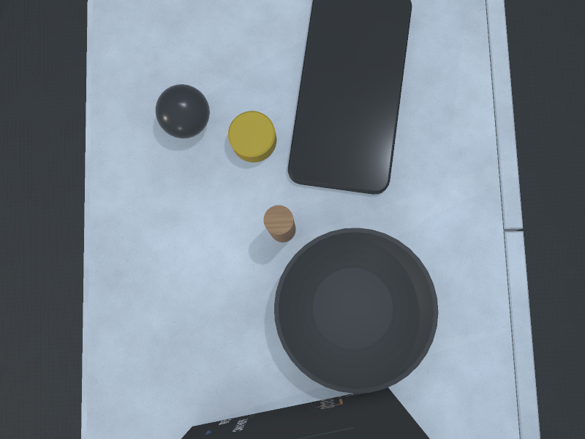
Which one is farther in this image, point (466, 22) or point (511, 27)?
point (511, 27)

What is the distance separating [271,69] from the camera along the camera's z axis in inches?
17.89

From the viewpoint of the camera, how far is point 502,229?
17.03 inches

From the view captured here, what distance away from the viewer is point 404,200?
438 millimetres

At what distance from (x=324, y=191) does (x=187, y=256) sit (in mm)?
115

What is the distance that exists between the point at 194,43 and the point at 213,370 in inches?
9.98

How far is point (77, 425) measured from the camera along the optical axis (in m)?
1.687

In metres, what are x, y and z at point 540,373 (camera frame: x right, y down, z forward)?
(0.712, 0.441, 1.662)

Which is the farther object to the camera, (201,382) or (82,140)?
(82,140)

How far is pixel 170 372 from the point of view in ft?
1.402

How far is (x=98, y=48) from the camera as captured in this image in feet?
1.514

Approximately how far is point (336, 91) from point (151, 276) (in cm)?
19.8

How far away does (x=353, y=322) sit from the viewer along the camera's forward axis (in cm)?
42.4

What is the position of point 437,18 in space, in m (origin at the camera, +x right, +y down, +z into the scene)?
(0.114, -0.158, 0.455)

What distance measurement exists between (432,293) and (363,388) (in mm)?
80

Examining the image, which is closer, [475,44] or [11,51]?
[475,44]

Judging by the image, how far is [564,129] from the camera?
68.86 inches
